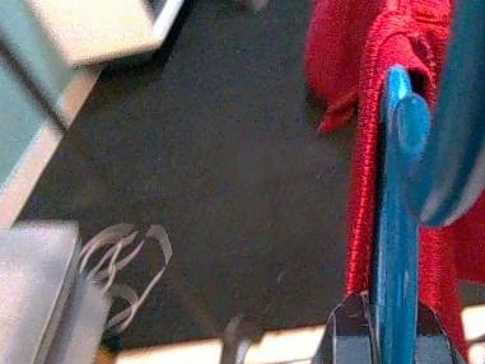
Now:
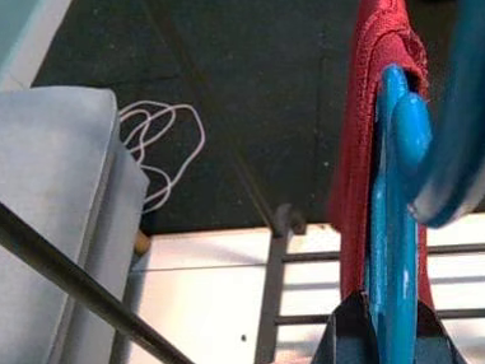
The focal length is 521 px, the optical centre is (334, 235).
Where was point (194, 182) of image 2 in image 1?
[155, 303]
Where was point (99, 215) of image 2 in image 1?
[54, 341]
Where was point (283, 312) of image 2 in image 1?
out of view
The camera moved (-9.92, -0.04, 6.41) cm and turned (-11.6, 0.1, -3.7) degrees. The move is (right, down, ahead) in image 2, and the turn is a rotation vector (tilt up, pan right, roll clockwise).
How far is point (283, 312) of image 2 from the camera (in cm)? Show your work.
Match in image 1: out of view, so can't triangulate
Estimated depth ≈ 88.8 cm
